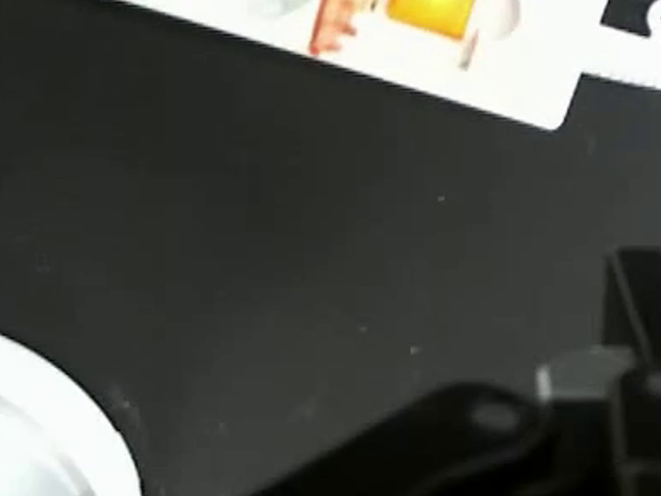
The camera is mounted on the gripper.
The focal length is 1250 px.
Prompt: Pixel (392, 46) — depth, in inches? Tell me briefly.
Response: Pixel (392, 46) appears at a camera distance of 11.8 in.

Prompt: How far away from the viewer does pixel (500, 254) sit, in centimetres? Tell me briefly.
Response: Pixel (500, 254) lies at roughly 36.2 cm from the camera.

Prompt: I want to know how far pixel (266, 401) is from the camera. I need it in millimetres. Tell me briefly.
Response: From the viewpoint of this photo, pixel (266, 401) is 386 mm away.

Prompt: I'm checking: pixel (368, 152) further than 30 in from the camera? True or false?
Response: False

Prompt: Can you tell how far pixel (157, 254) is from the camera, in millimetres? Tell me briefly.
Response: The camera sees pixel (157, 254) at a depth of 368 mm.

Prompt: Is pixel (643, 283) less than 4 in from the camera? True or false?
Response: False

